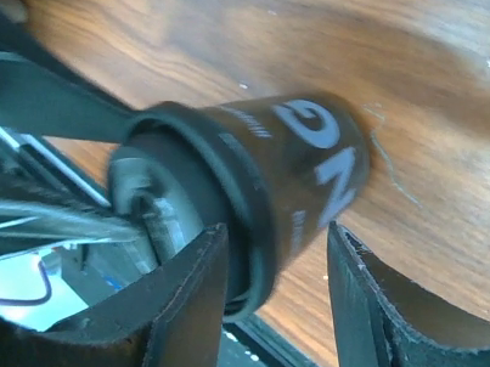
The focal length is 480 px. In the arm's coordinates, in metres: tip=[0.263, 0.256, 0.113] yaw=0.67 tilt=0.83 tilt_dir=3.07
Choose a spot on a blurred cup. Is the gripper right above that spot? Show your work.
Blurred cup: pixel (294, 169)
Where the gripper would land: (412, 156)
Error right in the picture ≈ -0.016 m
Error up in the picture ≈ 0.009 m, ignoring height (the point only appears below the landing spot because of the viewpoint)
Picture right, in the arm's axes = (cos(yaw), sin(yaw)) = (cos(0.67), sin(0.67)) = (0.784, 0.621)
Picture up, in the arm's axes = (-sin(yaw), cos(yaw)) = (-0.621, 0.784)
Move = error right × picture right + error up × picture up = -0.016 × (0.784, 0.621) + 0.009 × (-0.621, 0.784) = (-0.018, -0.003) m
Target = tip + move = (0.263, 0.256) + (-0.018, -0.003) = (0.245, 0.253) m
Distance to move = √((-0.018)² + (-0.003)²) = 0.018 m
Lined up (within 0.02 m)? 0.018 < 0.02, so yes
